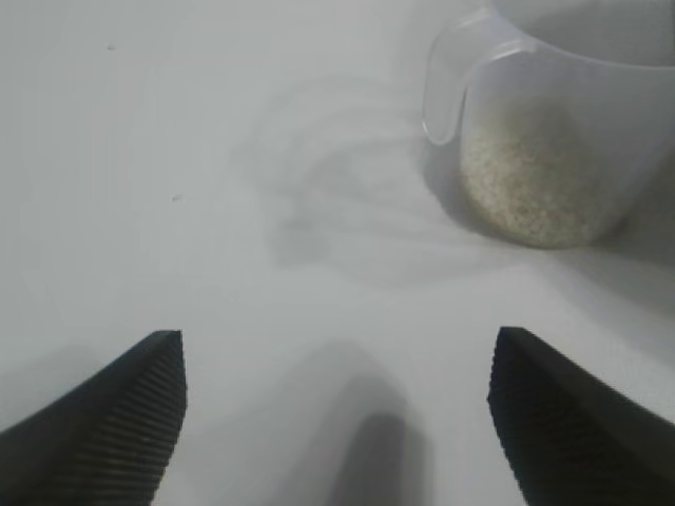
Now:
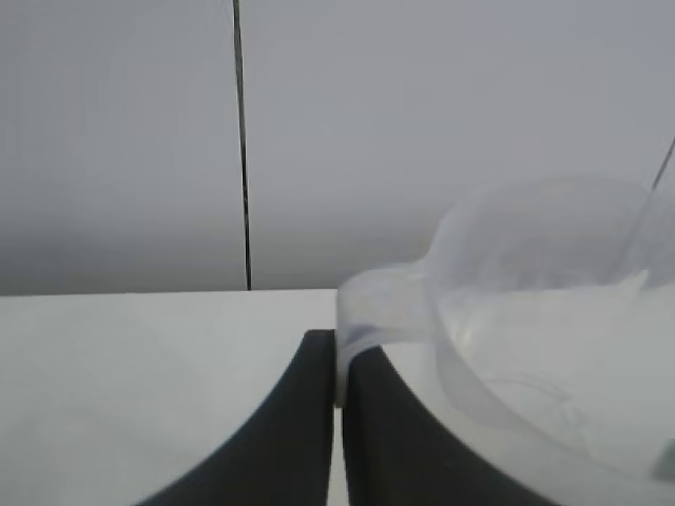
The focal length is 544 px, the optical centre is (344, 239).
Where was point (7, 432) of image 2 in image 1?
out of view
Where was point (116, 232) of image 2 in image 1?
out of view
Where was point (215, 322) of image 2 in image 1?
out of view
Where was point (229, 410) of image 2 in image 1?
[146, 51]
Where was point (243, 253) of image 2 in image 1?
out of view
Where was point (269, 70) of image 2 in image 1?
out of view
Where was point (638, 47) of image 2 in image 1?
out of view
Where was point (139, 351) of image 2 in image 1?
[5, 25]
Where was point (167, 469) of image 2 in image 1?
[87, 113]
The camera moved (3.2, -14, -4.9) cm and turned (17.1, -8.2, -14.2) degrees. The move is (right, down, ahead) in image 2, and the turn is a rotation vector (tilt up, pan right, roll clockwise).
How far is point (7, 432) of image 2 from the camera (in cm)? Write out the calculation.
Same point in image 1: out of view, so can't triangulate
Estimated depth ≈ 34.3 cm
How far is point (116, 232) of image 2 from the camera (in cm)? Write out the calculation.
Same point in image 1: out of view, so can't triangulate
Estimated depth ≈ 51.3 cm
